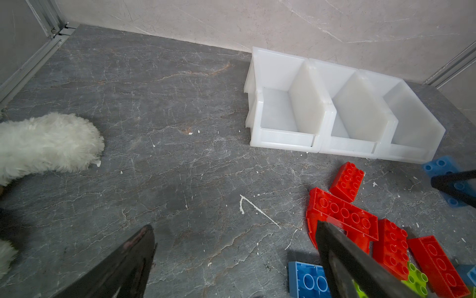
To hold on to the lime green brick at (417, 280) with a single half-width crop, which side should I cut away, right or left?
Left.

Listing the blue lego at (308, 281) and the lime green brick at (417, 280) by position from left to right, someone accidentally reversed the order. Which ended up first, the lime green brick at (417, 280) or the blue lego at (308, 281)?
The lime green brick.

